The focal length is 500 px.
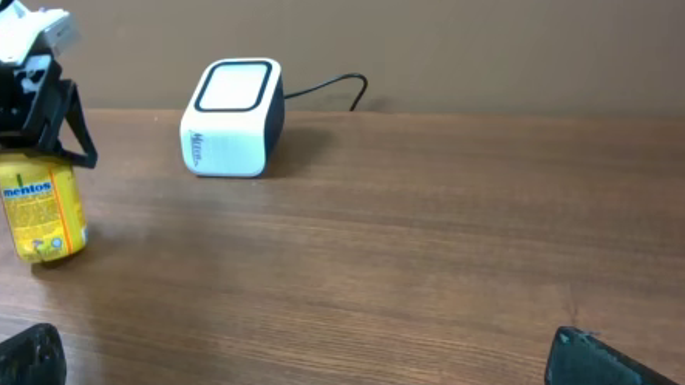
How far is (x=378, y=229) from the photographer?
0.42 meters

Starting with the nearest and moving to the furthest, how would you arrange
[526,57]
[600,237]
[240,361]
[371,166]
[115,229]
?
[240,361] → [600,237] → [115,229] → [371,166] → [526,57]

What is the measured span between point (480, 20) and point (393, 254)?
313 millimetres

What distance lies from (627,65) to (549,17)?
0.329 ft

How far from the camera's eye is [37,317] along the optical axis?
0.35 meters

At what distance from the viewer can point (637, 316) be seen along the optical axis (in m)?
0.33

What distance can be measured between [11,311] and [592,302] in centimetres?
40.8

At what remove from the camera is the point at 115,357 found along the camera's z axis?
318 mm

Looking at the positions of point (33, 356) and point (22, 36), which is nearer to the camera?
point (33, 356)

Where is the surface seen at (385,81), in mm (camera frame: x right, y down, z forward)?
(52, -138, 621)

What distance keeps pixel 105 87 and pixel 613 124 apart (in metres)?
0.66

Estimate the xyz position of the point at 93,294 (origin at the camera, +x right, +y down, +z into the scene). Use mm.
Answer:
(-188, 77, 369)

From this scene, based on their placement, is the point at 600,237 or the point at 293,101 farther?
the point at 293,101

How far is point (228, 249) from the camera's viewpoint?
41.0 cm

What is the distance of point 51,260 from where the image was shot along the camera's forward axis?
0.41m

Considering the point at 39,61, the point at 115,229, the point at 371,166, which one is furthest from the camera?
the point at 371,166

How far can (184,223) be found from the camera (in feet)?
1.46

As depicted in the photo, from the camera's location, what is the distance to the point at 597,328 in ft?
1.06

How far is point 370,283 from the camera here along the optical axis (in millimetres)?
368

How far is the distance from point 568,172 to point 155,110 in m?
0.52

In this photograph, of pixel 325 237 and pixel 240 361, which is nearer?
pixel 240 361

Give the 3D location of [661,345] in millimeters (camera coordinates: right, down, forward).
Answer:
(186, 89, 311)

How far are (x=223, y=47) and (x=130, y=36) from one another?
13.6 cm
